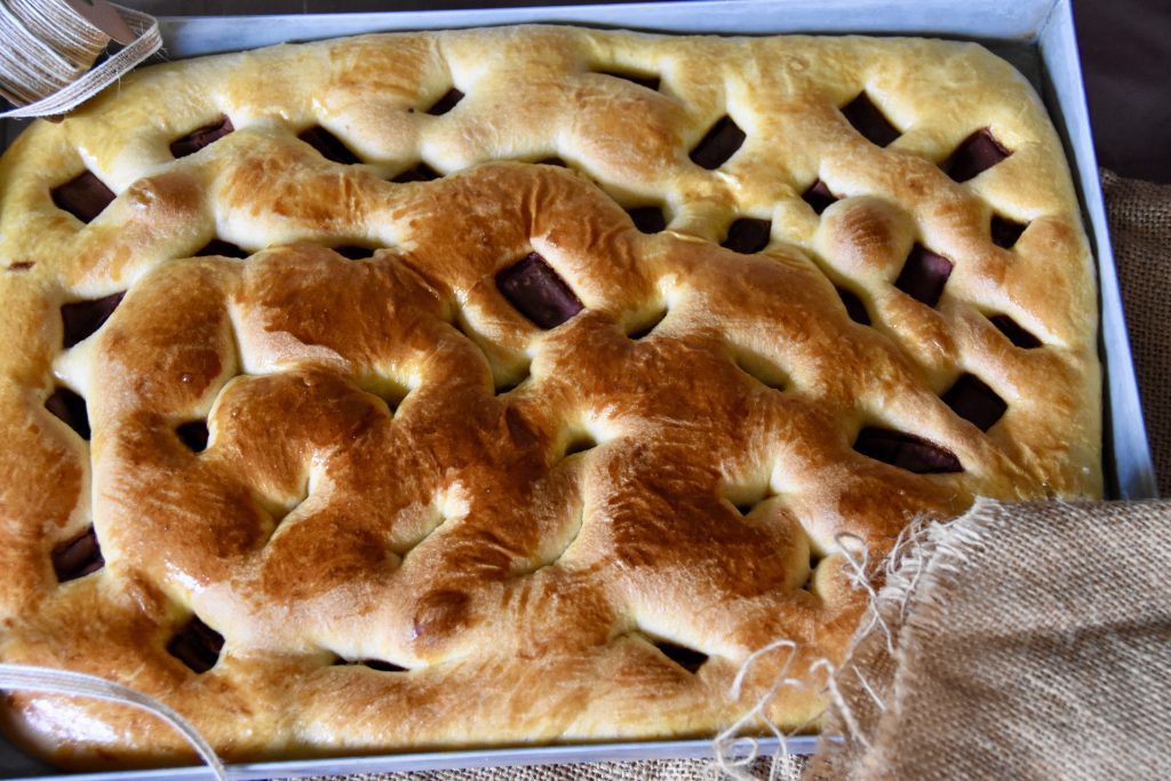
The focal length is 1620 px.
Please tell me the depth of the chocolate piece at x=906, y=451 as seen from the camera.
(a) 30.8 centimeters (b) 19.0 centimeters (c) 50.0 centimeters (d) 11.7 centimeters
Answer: c
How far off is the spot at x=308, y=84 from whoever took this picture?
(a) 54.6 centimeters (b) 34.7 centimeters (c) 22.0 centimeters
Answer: a
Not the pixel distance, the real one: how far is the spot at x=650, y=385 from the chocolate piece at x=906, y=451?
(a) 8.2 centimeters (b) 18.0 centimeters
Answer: a
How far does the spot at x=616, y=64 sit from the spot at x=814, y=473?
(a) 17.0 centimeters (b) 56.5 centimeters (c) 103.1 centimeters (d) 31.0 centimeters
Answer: a
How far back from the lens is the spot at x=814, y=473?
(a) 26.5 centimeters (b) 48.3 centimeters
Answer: b
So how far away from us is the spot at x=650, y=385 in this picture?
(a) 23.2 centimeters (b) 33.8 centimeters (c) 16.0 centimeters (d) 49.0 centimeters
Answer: d
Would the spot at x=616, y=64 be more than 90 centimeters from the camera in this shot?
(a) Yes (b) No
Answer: b
